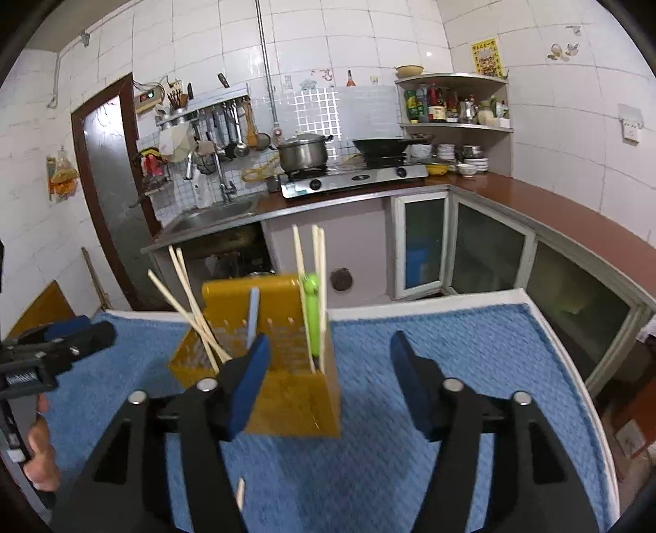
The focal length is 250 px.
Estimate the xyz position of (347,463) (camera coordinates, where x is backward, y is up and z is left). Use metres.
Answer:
(-0.209, -0.205, -0.020)

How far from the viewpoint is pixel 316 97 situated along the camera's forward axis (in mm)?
1288

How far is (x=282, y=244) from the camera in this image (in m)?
1.137

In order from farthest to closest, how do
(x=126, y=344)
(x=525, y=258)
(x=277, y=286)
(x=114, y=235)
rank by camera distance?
(x=114, y=235) > (x=525, y=258) > (x=126, y=344) > (x=277, y=286)

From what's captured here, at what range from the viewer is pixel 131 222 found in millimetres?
1409

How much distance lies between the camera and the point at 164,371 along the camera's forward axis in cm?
33.5

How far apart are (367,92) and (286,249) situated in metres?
1.150

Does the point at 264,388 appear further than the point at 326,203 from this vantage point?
No

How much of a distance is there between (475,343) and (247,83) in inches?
64.79

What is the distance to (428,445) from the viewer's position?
0.688 feet

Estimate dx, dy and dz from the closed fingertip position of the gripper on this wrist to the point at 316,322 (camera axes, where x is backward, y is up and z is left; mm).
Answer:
(-96, -12, 12)

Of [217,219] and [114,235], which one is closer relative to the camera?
[217,219]

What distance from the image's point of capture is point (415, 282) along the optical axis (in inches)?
53.82

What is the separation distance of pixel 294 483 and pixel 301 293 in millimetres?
205

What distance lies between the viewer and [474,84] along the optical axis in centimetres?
105.9

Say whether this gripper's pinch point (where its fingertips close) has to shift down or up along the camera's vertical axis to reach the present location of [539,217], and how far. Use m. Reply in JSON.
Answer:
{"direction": "up", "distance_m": 0.219}

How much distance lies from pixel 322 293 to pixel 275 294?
4.8 cm

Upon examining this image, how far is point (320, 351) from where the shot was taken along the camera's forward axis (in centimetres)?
19.6

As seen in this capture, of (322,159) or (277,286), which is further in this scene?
(322,159)

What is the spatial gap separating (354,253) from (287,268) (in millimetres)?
338

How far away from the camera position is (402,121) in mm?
1449

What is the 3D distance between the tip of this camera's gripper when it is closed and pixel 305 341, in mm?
141

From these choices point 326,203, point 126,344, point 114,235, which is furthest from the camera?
point 114,235

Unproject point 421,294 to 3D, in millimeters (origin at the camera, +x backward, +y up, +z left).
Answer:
(-1402, -150, -540)

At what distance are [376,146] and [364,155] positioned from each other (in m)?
0.105

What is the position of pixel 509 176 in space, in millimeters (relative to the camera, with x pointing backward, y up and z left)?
(-1216, 582, -1137)

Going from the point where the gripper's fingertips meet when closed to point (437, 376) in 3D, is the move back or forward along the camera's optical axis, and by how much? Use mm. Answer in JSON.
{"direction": "back", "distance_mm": 51}
